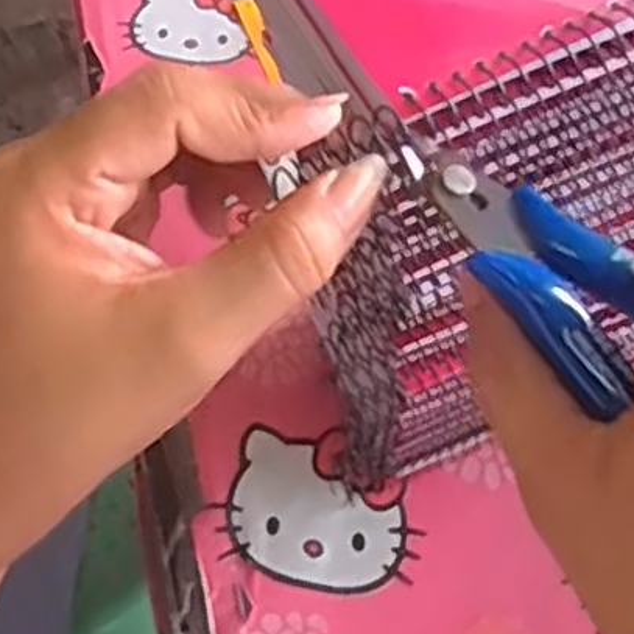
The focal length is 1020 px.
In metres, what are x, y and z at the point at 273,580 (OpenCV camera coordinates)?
(-0.021, 0.113, 0.464)

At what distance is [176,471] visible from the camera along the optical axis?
480 millimetres

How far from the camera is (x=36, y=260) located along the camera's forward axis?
21.3 centimetres

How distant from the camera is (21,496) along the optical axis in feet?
0.78

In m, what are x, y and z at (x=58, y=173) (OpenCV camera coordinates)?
(-0.055, -0.030, 0.211)

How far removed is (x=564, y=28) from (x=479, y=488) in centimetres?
28.3

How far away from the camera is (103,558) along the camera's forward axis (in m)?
0.72

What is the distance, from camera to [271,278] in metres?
0.22

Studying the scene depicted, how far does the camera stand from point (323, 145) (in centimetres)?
24.2

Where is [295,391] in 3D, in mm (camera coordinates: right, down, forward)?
(-12, 35, 505)

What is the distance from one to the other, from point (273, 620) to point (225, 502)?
0.06m

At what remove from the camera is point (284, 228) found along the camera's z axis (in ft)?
0.73

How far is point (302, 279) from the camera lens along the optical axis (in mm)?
226

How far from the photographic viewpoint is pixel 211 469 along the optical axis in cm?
48.3
